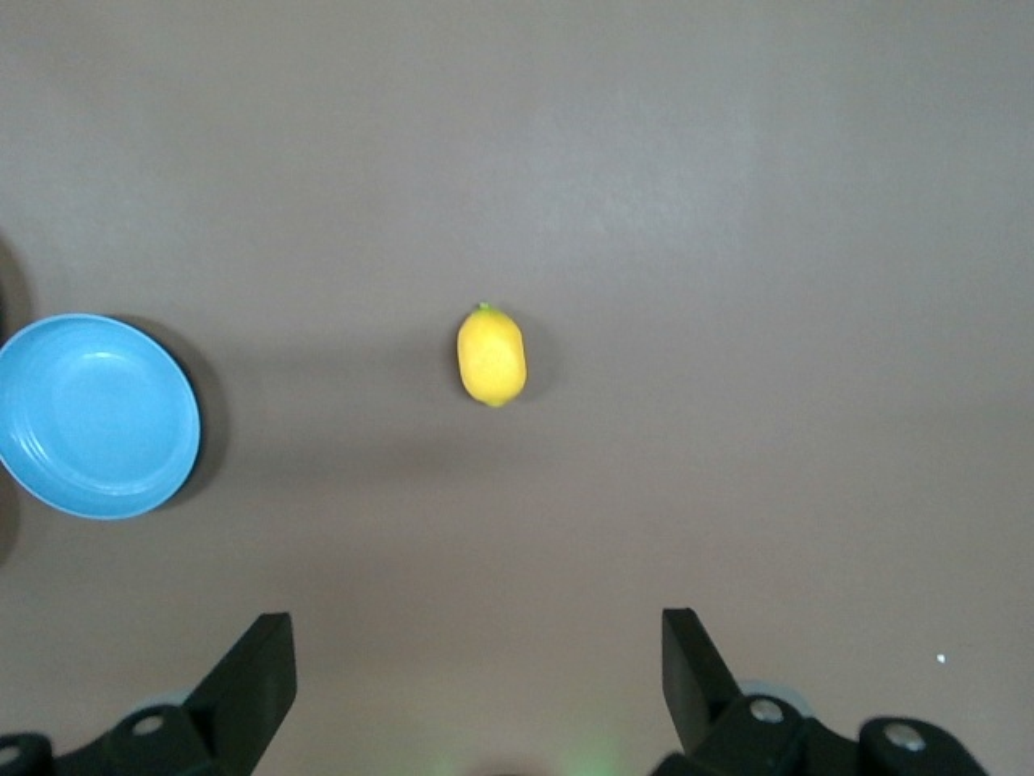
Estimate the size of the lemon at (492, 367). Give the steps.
Physical size ~ 9.5 cm
Opposite edges: (484, 302), (497, 407)
Size in pixels = sqrt((497 - 484)**2 + (407 - 302)**2) = 106 px
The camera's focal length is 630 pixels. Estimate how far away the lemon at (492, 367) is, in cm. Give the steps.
Depth = focal length * physical size / size in pixels = 630 * 9.5 / 106 = 56.5 cm
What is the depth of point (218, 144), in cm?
55.6
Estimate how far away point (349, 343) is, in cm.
59.4
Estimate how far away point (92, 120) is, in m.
0.551
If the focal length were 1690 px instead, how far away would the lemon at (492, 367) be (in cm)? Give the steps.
Depth = focal length * physical size / size in pixels = 1690 * 9.5 / 106 = 151.5 cm
